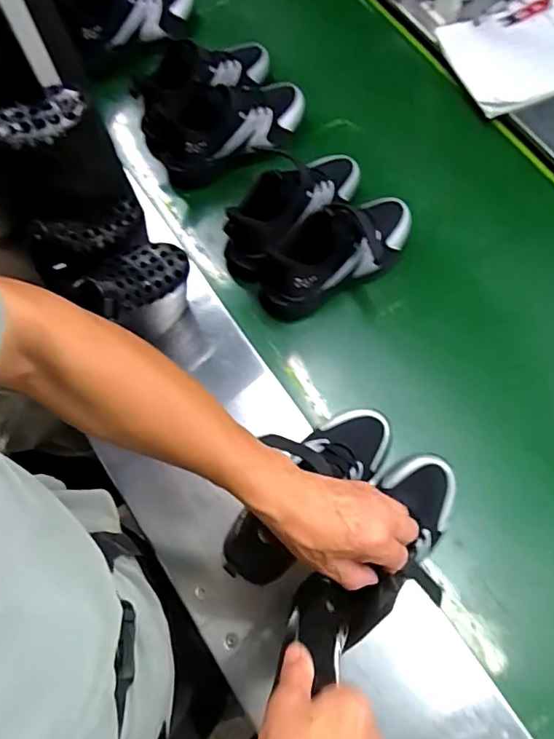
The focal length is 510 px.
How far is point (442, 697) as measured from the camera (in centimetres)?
52.6

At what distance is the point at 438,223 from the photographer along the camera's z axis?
79.0 centimetres

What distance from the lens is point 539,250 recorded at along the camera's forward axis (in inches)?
29.36

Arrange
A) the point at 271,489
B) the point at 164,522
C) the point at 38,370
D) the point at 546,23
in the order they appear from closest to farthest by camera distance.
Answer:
the point at 38,370
the point at 271,489
the point at 164,522
the point at 546,23

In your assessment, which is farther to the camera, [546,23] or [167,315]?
[546,23]

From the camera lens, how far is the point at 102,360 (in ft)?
1.17

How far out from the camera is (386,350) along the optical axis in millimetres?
743

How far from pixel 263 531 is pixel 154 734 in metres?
0.21

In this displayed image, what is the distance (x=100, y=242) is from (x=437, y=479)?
1.554 ft

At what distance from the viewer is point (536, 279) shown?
729mm

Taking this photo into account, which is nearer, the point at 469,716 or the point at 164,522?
the point at 469,716

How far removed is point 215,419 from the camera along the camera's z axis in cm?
39.0

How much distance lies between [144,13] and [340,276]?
1.970 feet

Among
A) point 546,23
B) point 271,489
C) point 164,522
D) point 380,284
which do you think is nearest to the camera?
point 271,489

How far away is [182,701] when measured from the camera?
2.009 feet

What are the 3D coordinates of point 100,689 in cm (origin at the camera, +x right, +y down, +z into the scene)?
(-10.9, 20.0, 31.5)

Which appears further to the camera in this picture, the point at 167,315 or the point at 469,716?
the point at 167,315

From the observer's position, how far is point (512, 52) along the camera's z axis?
87.6 cm

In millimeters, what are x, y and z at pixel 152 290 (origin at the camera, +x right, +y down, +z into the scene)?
(-136, -86, 592)

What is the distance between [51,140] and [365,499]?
50.4 centimetres

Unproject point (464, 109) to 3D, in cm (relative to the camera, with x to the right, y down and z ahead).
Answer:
(32.2, -43.9, 88.7)

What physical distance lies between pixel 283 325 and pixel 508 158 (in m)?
0.47

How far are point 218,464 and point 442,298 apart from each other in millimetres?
486
